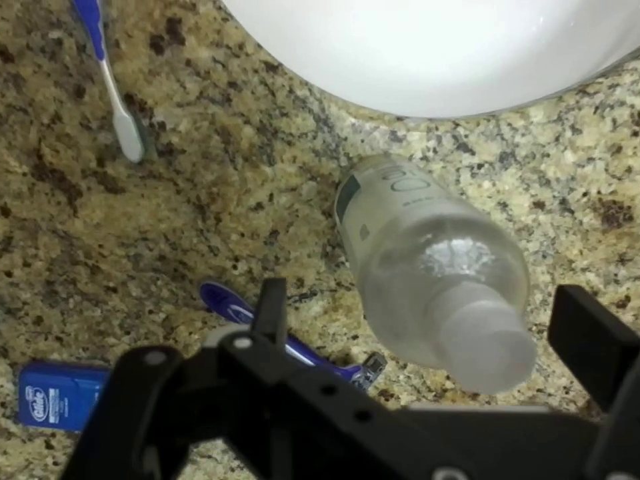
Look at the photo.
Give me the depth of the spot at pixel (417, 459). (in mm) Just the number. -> 71
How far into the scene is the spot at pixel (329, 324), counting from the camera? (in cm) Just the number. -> 30.4
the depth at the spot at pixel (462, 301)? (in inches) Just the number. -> 5.2
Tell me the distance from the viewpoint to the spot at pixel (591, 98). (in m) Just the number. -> 0.267
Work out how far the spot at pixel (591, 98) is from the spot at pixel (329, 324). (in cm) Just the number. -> 19.8
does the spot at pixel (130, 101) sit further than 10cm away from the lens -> yes
